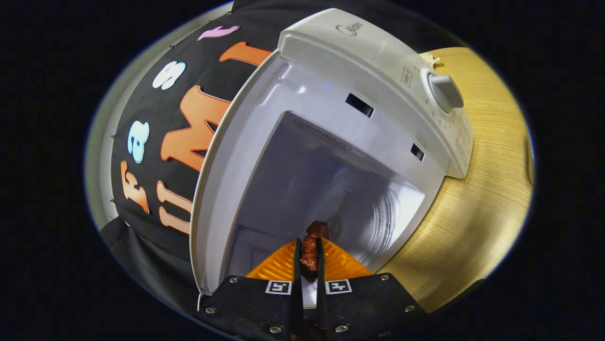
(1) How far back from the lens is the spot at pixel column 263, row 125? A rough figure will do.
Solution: Roughly 8 cm.
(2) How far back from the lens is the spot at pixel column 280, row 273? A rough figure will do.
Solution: Roughly 8 cm.
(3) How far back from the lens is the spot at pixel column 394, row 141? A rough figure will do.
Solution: Roughly 10 cm.
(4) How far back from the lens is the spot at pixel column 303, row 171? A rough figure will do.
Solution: Roughly 31 cm.
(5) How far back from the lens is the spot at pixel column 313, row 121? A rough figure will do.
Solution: Roughly 9 cm.
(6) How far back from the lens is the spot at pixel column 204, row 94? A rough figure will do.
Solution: Roughly 40 cm.
